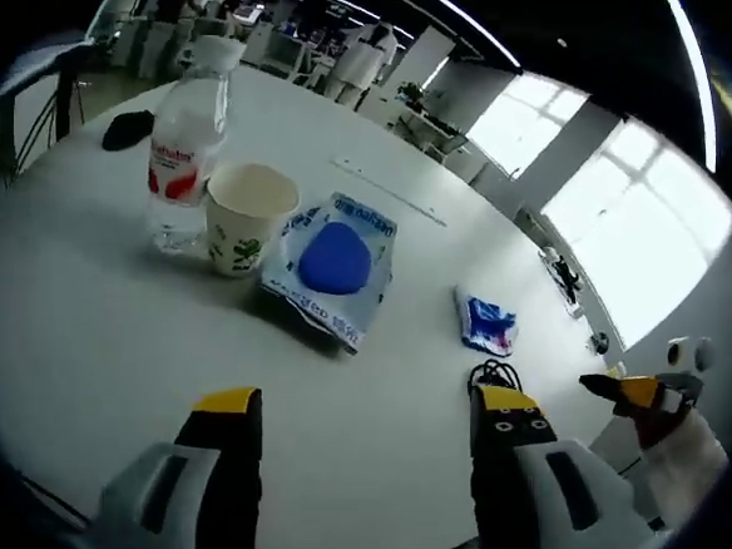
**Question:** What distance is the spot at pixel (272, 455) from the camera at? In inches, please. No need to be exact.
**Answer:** 6 inches or so.

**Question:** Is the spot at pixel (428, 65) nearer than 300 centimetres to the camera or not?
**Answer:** No

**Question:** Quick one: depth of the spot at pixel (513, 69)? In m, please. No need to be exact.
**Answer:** The spot at pixel (513, 69) sits about 3.13 metres away.

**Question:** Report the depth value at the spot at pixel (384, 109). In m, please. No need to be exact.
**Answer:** That's 2.77 metres.

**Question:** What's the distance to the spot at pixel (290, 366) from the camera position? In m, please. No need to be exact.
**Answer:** Estimated at 0.19 metres.

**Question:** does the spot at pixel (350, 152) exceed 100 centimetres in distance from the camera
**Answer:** No

